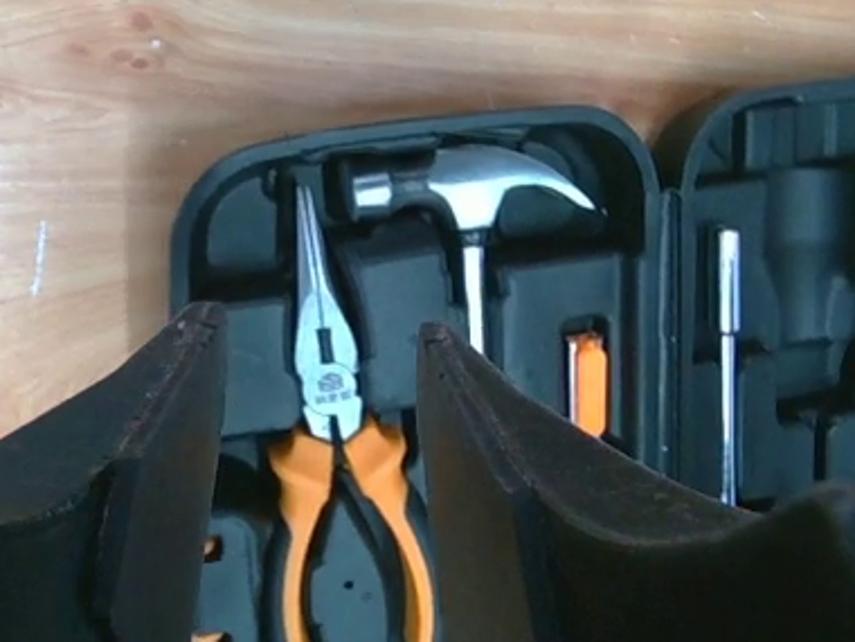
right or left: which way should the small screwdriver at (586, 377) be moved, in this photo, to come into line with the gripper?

Left.

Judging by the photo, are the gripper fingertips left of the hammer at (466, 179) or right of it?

Left.

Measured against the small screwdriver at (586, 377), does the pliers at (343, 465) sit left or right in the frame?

Left.

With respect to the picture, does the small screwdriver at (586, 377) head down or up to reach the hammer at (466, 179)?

Up.

